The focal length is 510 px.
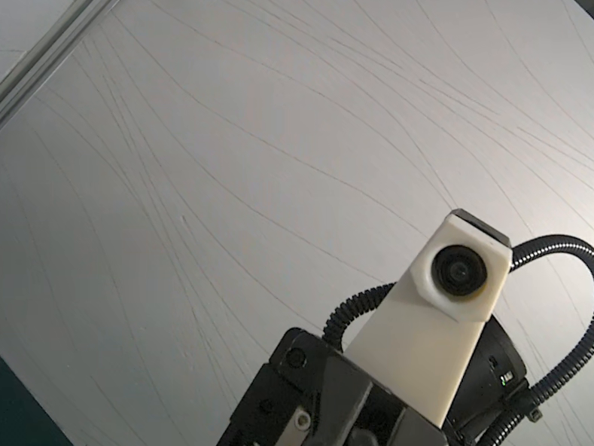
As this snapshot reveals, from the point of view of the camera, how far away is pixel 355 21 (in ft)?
2.432

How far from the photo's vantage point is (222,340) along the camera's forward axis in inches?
31.14

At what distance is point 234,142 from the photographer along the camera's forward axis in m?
0.778

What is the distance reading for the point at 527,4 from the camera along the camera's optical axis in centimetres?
69.8

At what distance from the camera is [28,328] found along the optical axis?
0.840m

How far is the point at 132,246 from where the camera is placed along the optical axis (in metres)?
0.809

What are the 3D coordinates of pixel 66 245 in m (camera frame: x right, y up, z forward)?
(-0.358, -0.030, 0.826)

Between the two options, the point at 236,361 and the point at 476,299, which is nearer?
the point at 476,299

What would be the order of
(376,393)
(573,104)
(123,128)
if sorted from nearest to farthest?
(376,393)
(573,104)
(123,128)

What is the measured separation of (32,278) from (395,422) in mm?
786

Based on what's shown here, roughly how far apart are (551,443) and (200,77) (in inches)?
28.30

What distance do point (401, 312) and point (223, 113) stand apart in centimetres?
61.8

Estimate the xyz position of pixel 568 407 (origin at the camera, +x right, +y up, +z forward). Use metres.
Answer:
(0.386, -0.242, 0.715)

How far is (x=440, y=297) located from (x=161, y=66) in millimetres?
695

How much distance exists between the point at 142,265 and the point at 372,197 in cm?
36.6

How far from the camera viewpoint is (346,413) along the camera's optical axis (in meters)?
0.183

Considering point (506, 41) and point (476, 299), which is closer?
point (476, 299)

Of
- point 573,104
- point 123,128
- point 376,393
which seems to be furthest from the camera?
point 123,128

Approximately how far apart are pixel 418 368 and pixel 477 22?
0.643 meters

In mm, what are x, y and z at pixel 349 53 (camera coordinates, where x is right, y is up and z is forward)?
(81, 240, 745)

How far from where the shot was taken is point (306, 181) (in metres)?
0.763

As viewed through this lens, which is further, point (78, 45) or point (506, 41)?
point (78, 45)

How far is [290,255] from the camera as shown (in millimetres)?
770
